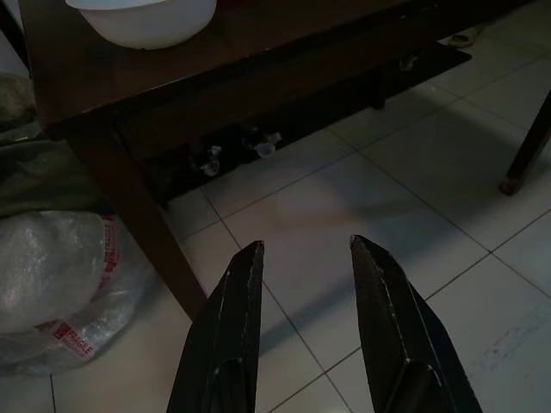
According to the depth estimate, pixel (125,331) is 842 millimeters from the camera.
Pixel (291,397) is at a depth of 725 millimeters.
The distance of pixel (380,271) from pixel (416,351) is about 24 millimeters.
